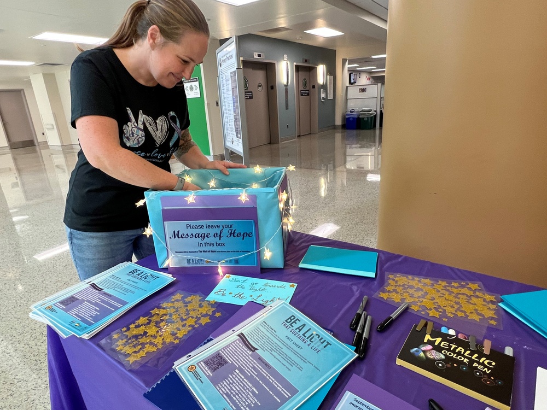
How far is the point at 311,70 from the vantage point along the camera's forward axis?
8875 millimetres

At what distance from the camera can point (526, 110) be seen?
110 cm

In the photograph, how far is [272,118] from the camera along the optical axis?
782 centimetres

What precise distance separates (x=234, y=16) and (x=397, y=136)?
392 centimetres

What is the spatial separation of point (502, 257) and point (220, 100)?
3.27 m

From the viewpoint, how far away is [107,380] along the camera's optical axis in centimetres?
62

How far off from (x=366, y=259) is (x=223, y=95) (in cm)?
321

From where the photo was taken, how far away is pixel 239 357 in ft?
1.82

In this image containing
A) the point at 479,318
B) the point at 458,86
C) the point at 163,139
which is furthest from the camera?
the point at 458,86

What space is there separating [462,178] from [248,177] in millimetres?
907

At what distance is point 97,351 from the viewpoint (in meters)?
0.62

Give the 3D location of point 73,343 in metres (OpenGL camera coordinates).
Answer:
(-0.43, -0.30, -0.68)

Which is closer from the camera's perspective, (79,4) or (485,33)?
(485,33)

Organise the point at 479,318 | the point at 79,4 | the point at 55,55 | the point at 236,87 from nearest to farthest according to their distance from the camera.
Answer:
1. the point at 479,318
2. the point at 236,87
3. the point at 79,4
4. the point at 55,55

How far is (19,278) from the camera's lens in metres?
2.15

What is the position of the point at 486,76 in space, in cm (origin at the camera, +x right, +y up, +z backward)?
(78, 47, -114)

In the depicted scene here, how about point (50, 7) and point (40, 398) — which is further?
point (50, 7)

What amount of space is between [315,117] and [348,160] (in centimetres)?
440

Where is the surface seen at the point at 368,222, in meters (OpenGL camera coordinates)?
(0.84, -0.16, -2.74)

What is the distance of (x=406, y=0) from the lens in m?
1.28

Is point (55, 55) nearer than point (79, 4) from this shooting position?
No

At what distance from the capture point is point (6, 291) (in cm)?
200

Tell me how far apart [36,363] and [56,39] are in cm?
569
